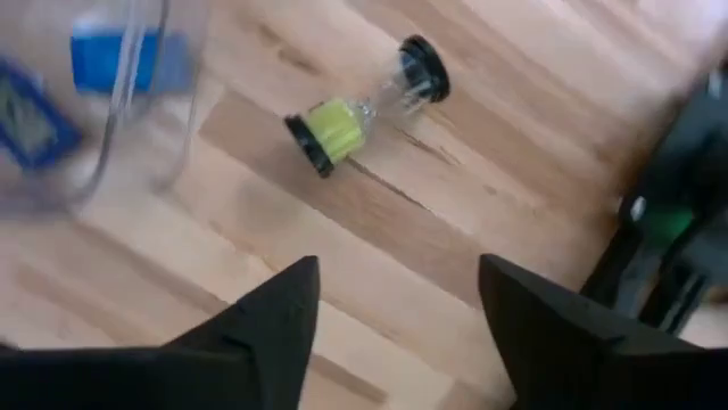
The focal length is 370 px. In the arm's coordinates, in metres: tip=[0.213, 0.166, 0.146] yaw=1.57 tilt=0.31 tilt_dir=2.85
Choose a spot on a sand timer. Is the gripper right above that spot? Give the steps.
Sand timer: at (332, 129)
Where the gripper would land: (366, 217)
Offset right in the image ≈ -0.023 m
Offset up in the image ≈ 0.058 m
Image right, in the arm's axes = (cos(yaw), sin(yaw)) = (cos(1.57), sin(1.57)) = (0.001, 1.000)
Image up, in the arm's axes = (-sin(yaw), cos(yaw)) = (-1.000, 0.001)
Move = offset right * image right + offset up * image up = -0.023 * (0.001, 1.000) + 0.058 * (-1.000, 0.001) = (-0.058, -0.023) m
Target = tip + move = (0.213, 0.166) + (-0.058, -0.023) = (0.155, 0.143) m
Distance to move = sqrt((-0.058)^2 + (-0.023)^2) = 0.062 m
Lined up (within 0.02 m)? 0.062 >= 0.02, so no
